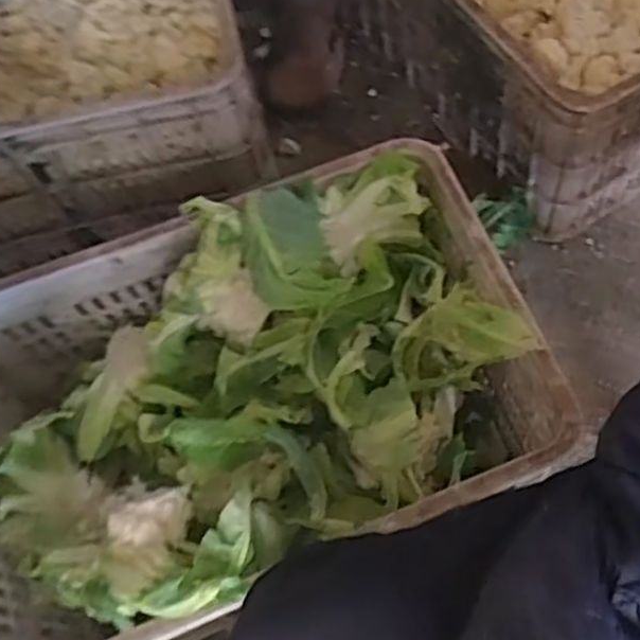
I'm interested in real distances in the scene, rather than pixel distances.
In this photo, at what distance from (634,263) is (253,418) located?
1.916 feet

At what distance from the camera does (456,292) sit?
725mm

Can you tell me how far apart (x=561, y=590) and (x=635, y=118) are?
683mm

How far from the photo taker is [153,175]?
988 mm

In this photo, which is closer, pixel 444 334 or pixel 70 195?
pixel 444 334

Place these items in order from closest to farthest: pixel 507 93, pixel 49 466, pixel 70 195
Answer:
pixel 49 466 → pixel 507 93 → pixel 70 195

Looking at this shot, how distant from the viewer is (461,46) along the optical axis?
3.029ft

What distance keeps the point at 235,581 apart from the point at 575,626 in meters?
0.345

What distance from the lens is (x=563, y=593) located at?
31.7 centimetres

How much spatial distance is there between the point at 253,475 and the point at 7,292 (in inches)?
11.54

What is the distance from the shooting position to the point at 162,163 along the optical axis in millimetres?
973

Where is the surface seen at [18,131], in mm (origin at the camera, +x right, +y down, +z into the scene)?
(-312, -200, 872)

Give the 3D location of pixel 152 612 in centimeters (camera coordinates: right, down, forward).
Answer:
(-12.1, 22.1, 59.1)

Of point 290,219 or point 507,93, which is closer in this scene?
point 290,219

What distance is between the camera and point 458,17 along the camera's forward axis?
34.80 inches

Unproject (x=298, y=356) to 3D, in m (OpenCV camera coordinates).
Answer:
(-0.015, 0.034, 0.711)

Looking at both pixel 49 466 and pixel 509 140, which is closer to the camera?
pixel 49 466

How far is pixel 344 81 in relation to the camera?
1163mm

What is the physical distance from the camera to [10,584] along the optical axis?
2.335ft

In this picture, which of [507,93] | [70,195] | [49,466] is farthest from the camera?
[70,195]

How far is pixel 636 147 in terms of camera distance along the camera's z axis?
918mm

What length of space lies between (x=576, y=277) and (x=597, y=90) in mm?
253

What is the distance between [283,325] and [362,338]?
3.11 inches
